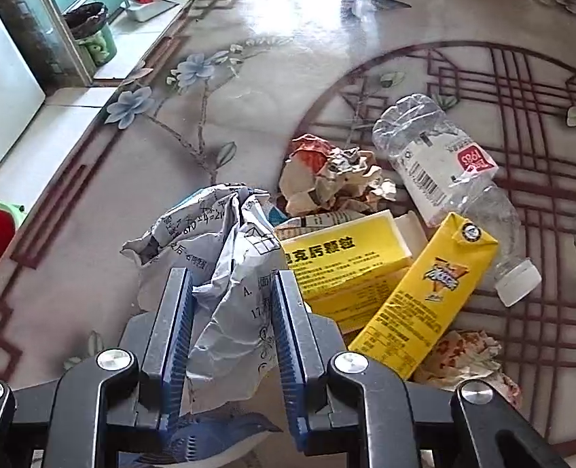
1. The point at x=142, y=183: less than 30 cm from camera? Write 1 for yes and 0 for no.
0
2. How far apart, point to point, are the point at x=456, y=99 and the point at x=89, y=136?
around 39.0 cm
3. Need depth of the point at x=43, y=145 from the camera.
around 155.0 cm
